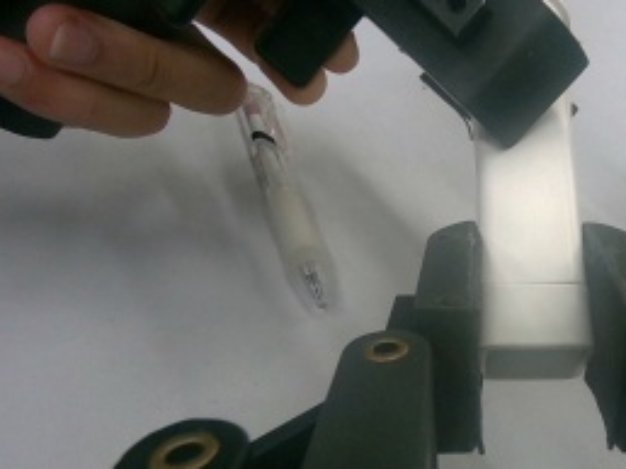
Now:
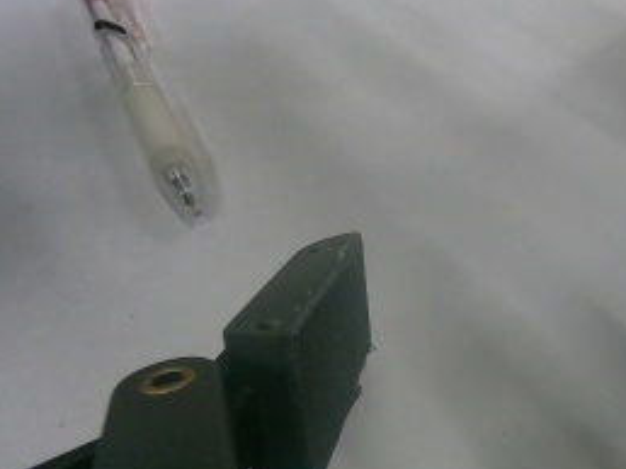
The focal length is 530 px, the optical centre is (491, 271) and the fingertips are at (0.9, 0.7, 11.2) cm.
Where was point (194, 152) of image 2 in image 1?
[323, 253]
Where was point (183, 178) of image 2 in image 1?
[315, 274]
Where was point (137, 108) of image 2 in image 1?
[283, 208]
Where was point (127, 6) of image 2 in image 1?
[274, 121]
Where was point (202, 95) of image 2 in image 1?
[330, 205]
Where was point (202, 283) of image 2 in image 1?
[319, 366]
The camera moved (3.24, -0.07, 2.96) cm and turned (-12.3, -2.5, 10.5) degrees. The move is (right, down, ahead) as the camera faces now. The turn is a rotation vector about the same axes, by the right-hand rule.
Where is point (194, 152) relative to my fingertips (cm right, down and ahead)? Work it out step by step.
Match in image 1: (323, 253)
Lens distortion: small
Without the rotation = (323, 253) rotated by (12.3, 2.5, -10.5) degrees = (333, 168)
Parallax in x = 333 - 194 = 139 px
Pixels from centre = 333 - 491 = -158 px
Depth = (focal length * move right - pixels from centre * move ahead) / parallax = (530 * 3.24 - (-158) * 2.96) / 139 = (1717.2 - (-467.68)) / 139 = 2184.88 / 139 = 15.7 cm
Right of the camera: about -8.9 cm
Down from the camera: about -3.6 cm
Offset = (right, down, depth) - fingertips = (-8.9, -3.6, 15.7) - (0.9, 0.7, 11.2) = (-9.8, -4.3, 4.5) cm
Is that point where the fingertips would close? no
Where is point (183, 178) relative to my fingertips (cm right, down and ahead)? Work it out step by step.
Match in image 1: (315, 274)
Lens distortion: small
Without the rotation = (315, 274) rotated by (12.3, 2.5, -10.5) degrees = (331, 190)
Parallax in x = 331 - 183 = 148 px
Pixels from centre = 331 - 491 = -160 px
Depth = (focal length * move right - pixels from centre * move ahead) / parallax = (530 * 3.24 - (-160) * 2.96) / 148 = (1717.2 - (-473.6)) / 148 = 2190.8 / 148 = 14.8 cm
Right of the camera = (x - centre x) * depth / focal length = (183 - 491) * 14.8 / 530 = -8.6 cm
Down from the camera = (y - centre y) * depth / focal length = (178 - 271) * 14.8 / 530 = -2.6 cm
Offset = (right, down, depth) - fingertips = (-8.6, -2.6, 14.8) - (0.9, 0.7, 11.2) = (-9.5, -3.3, 3.6) cm
Is that point where the fingertips would close? no
